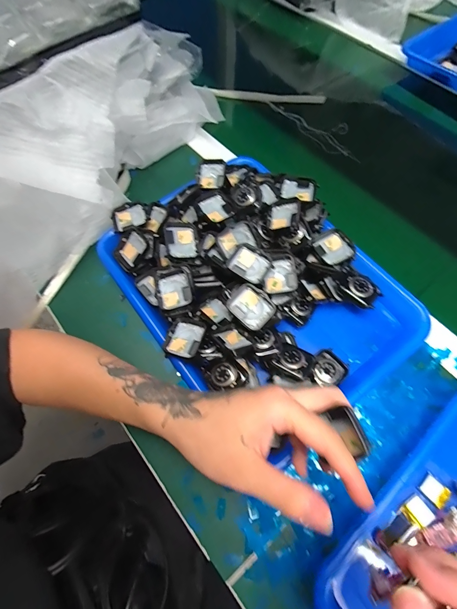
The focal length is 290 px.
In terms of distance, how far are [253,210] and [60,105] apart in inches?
9.19

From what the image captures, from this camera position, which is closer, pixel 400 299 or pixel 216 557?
pixel 216 557

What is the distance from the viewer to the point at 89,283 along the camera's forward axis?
37.0cm

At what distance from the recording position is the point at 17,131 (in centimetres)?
30.1

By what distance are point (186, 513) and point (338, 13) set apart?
0.880 meters

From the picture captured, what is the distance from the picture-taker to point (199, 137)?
1.570 ft

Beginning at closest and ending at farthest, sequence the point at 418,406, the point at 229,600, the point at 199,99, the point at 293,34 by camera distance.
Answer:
the point at 418,406
the point at 229,600
the point at 199,99
the point at 293,34

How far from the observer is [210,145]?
503 mm

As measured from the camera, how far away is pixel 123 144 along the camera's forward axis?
1.286 feet

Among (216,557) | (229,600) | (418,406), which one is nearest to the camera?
(216,557)

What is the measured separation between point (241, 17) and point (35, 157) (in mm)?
747

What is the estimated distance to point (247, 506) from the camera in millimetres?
273

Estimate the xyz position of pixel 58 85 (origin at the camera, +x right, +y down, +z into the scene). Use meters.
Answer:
(-0.180, -0.232, 0.308)

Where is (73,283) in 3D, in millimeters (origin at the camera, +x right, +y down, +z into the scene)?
(-198, -26, 370)

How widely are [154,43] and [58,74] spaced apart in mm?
147

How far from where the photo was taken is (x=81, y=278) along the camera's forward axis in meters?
0.371

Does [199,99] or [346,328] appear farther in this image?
[199,99]

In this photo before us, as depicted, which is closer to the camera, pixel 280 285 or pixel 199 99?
pixel 280 285

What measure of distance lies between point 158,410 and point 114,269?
8.05 inches

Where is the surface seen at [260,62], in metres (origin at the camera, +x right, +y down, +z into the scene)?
(0.090, -0.677, 0.814)

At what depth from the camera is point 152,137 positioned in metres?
0.418

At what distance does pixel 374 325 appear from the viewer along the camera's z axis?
12.82 inches

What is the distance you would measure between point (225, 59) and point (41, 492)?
1083 millimetres
